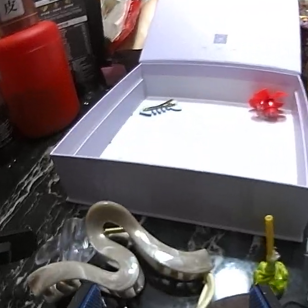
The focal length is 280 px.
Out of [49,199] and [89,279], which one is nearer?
[89,279]

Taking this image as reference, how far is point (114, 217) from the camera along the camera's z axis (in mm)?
185

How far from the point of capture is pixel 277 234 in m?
0.202

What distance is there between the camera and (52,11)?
38.5 cm

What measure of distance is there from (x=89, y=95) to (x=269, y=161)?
0.319 metres

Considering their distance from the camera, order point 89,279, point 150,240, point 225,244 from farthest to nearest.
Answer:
point 225,244, point 150,240, point 89,279

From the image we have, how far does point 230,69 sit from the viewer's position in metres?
0.355

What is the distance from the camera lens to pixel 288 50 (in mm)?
335

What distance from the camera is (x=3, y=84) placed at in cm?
32.8

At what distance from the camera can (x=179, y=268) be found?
16.7 centimetres

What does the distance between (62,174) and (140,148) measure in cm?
10.1

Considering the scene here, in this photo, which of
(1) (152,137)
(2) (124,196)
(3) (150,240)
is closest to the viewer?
(3) (150,240)

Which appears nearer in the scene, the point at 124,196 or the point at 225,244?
the point at 225,244

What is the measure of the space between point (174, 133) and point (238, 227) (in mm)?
152

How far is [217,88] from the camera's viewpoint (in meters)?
0.378

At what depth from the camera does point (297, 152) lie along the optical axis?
0.279 metres

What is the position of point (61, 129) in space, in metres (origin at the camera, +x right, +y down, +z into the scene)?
(-0.130, -0.038, 0.385)

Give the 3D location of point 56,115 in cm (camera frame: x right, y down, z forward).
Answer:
(-13.3, -5.6, 37.3)

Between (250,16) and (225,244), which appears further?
(250,16)

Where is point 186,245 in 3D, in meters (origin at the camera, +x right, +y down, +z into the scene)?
(0.025, 0.072, 0.212)

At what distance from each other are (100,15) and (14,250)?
39.0 cm

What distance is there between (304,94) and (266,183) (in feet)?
0.529

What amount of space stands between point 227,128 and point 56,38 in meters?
0.248
